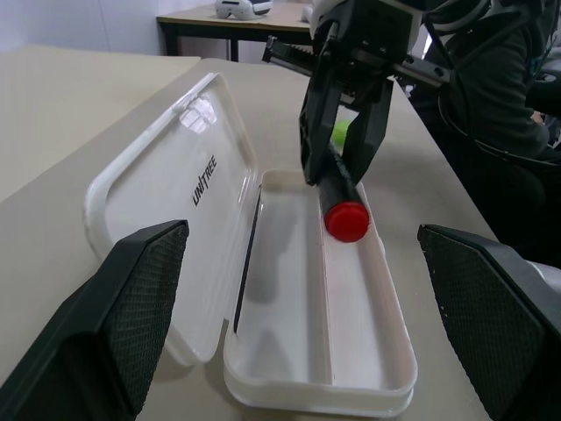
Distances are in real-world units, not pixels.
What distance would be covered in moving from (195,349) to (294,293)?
0.239ft

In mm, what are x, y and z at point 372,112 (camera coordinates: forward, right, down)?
(191, 51, -55)

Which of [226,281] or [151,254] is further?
[226,281]

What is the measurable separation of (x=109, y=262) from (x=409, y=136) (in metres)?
0.449

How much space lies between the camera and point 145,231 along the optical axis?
0.087 meters

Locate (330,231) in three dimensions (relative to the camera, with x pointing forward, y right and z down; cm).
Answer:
(15.1, 2.2, 0.9)

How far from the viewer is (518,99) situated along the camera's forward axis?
20.67 inches

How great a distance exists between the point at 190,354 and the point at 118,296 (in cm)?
9.9

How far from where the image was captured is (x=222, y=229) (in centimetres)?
21.8

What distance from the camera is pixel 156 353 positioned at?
7.8 centimetres

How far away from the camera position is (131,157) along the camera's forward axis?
126mm

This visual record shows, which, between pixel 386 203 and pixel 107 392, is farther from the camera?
pixel 386 203

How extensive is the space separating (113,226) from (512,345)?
0.110 meters

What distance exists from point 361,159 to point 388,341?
0.097m

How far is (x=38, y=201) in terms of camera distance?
279 mm

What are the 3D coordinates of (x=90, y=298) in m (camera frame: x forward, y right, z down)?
(0.061, -0.034, 0.015)

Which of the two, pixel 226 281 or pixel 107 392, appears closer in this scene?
pixel 107 392

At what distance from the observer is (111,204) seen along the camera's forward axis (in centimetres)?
11.4

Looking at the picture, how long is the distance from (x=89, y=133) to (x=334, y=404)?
15.16 inches

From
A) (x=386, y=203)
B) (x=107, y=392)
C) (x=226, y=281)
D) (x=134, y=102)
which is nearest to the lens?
(x=107, y=392)

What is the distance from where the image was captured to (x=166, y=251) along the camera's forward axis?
0.086 meters

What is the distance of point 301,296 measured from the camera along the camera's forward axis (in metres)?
0.206

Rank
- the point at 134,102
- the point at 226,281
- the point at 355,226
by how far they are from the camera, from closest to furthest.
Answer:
the point at 355,226 < the point at 226,281 < the point at 134,102
